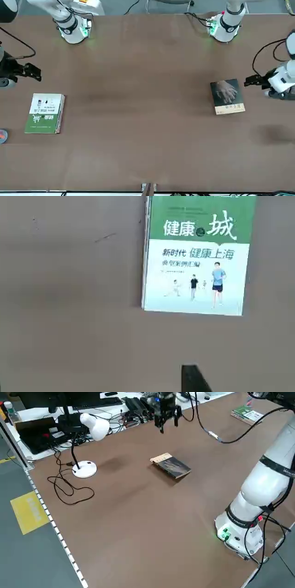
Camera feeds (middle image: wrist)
fingertips to the green-and-white book at pixel [200, 244] along approach axis (inches)	14.8
shift to point the jaws at the green-and-white book at pixel [200, 244] (inches)	right: 6.3, up: 1.4
